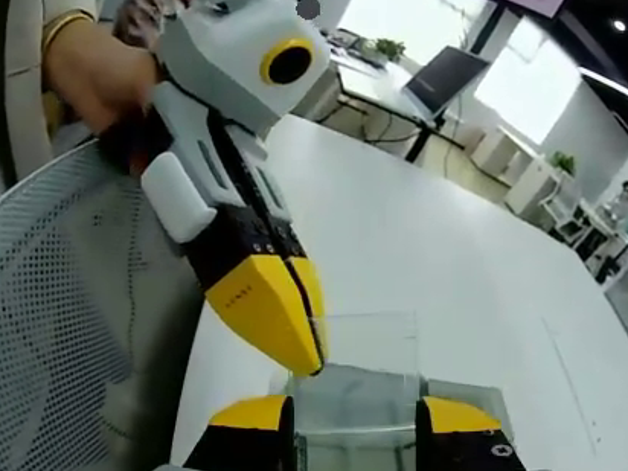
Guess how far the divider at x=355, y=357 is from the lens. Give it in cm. 11.5 cm
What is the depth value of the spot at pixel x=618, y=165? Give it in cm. 401.1 cm
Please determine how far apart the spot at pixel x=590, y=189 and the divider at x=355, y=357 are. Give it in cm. 681.8 cm
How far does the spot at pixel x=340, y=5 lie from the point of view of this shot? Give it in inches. 145.1 in
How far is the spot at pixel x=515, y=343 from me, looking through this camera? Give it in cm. 40.4 cm
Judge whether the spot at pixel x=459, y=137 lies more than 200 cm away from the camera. Yes
